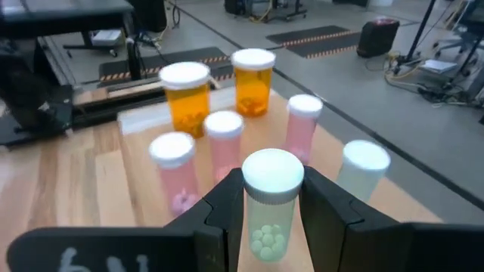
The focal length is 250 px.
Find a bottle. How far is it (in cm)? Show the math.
Pixel: (305, 104)
Endpoints: (288, 124), (314, 131)
Apparent size = sqrt((314 - 288)**2 + (131 - 124)**2) = 27 px
Actual size ~ 2.2 cm
Distance = focal length * actual size / apparent size = 250 * 2.2 / 27 = 20.4 cm
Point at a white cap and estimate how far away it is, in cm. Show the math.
Pixel: (273, 168)
Endpoints: (243, 176), (302, 176)
Apparent size = 302 - 243 = 59 px
Actual size ~ 2.4 cm
Distance = focal length * actual size / apparent size = 250 * 2.4 / 59 = 10.2 cm
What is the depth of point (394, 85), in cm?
250.8
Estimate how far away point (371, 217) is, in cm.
6.3
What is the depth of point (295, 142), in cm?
21.0
